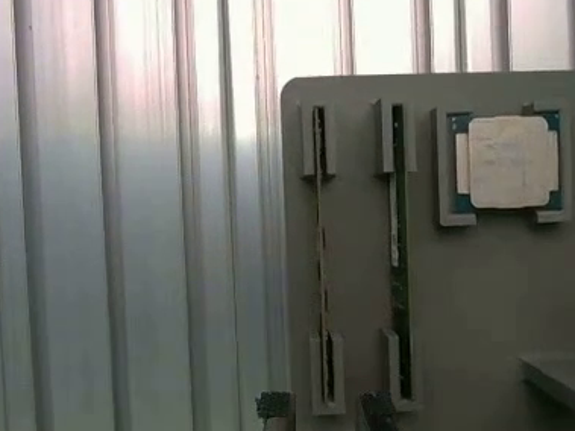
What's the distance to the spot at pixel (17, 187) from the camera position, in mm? 298
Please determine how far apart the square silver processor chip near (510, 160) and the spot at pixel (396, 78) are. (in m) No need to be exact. 0.07
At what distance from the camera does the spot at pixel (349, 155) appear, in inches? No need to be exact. 11
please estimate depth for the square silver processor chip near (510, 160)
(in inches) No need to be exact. 11
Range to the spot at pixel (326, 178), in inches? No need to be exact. 11
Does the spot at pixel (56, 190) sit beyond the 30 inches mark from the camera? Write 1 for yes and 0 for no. 0
